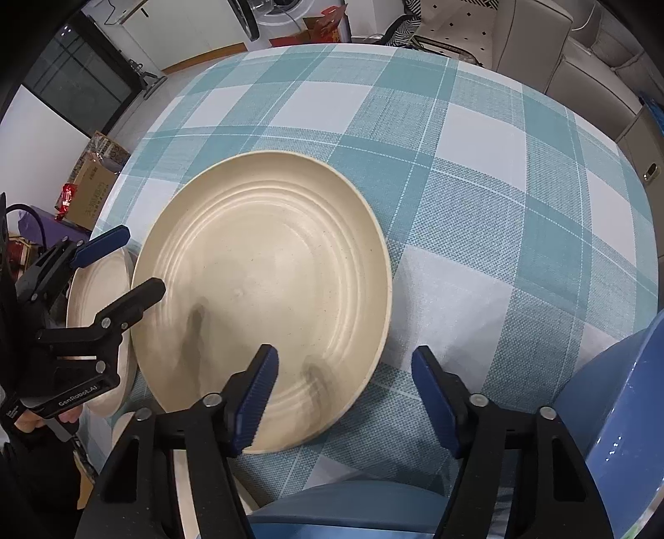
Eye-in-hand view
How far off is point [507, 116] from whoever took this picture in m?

0.157 metres

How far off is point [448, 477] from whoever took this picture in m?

0.118 metres

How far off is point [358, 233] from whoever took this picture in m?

0.136 metres

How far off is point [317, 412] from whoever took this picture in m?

0.119 metres

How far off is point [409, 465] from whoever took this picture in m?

0.124 metres

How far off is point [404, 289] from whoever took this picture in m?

0.146 metres

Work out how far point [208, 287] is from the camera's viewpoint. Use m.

0.165 metres

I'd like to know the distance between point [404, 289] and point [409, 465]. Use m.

0.111 metres

